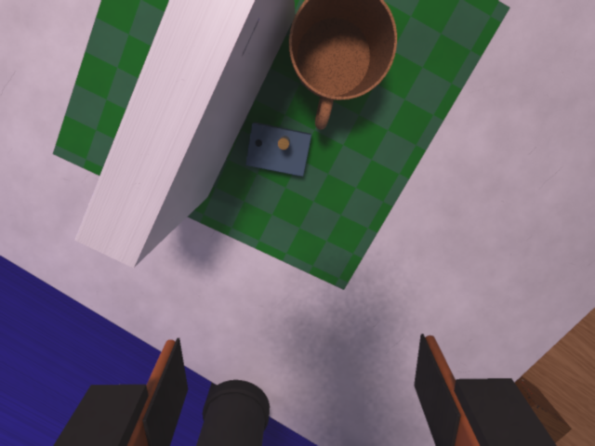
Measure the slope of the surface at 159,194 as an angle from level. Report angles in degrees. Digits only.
1

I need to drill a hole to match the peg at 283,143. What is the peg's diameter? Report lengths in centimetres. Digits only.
1.1

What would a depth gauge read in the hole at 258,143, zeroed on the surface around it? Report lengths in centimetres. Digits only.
1.1

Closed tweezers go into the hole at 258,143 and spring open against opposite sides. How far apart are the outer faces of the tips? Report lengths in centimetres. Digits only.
0.8

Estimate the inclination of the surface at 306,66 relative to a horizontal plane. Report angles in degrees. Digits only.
0

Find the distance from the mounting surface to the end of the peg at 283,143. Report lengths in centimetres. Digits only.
3.4

